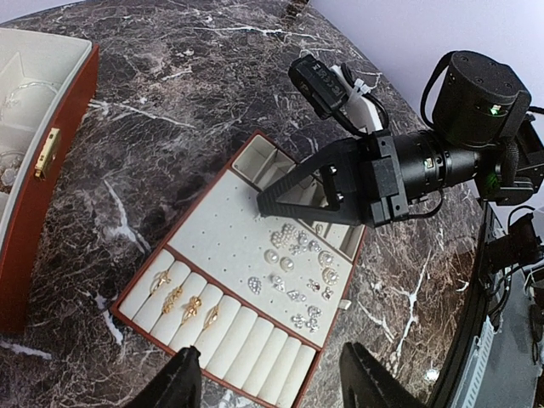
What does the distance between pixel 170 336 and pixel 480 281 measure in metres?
0.512

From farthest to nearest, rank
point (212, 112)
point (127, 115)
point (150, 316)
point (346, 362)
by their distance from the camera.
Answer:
point (212, 112)
point (127, 115)
point (150, 316)
point (346, 362)

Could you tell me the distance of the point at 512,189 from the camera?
7.57 inches

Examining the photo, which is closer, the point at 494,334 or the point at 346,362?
the point at 346,362

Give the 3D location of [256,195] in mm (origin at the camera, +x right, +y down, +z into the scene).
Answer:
(-7, -8, 252)

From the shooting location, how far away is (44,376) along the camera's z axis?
13.5 centimetres

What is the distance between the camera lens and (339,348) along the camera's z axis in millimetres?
249

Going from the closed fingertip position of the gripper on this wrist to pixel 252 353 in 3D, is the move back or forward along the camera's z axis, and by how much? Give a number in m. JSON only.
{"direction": "forward", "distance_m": 0.100}

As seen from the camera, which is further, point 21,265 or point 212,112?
point 212,112

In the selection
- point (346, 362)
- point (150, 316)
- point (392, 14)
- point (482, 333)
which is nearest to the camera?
point (346, 362)

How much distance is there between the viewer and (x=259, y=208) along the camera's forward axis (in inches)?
9.08

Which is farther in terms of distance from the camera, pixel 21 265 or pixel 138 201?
pixel 138 201

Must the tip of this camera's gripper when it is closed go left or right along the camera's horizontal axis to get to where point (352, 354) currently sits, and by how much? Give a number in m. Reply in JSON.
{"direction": "right", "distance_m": 0.025}

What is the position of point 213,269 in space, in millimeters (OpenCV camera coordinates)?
(-37, 46, 207)

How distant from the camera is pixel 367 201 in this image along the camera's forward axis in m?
0.198

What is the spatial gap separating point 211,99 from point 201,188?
4.52 inches

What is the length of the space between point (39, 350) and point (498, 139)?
38.1cm

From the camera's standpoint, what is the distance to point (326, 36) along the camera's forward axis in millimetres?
545

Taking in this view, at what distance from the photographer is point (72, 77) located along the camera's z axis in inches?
6.87

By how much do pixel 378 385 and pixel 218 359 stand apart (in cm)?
14.5

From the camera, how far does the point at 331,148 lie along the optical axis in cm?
21.2

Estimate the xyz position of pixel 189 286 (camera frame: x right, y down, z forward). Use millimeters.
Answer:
(-53, 56, 194)

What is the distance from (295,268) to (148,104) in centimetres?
21.2

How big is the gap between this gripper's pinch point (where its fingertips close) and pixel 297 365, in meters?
0.134

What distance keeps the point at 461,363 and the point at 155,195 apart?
0.458 m

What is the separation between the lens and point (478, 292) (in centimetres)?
41.2

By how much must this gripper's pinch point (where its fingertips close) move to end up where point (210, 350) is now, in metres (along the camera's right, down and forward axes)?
(-0.040, 0.045, 0.088)
